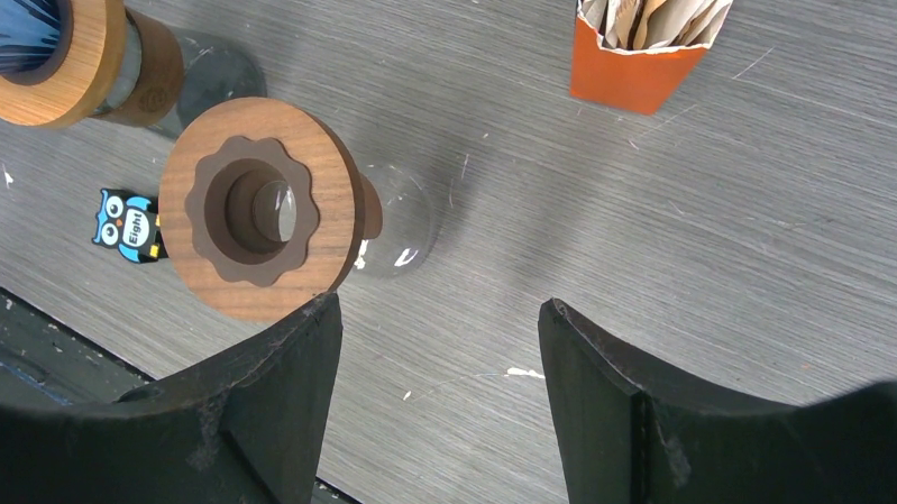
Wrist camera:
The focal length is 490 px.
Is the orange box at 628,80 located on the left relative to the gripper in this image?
no
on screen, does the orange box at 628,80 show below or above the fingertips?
above
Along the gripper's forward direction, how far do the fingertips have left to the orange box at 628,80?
133 millimeters
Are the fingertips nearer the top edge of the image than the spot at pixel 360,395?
yes
